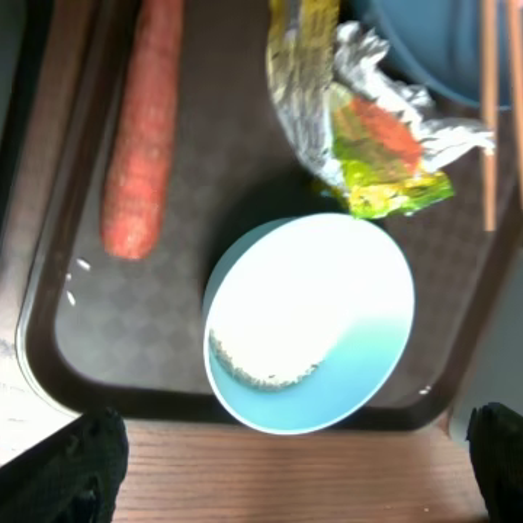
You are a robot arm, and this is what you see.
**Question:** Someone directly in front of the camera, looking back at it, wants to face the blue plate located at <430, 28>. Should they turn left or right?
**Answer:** left

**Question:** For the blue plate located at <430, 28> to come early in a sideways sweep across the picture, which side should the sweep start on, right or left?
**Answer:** right

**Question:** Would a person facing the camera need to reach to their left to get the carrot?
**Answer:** no

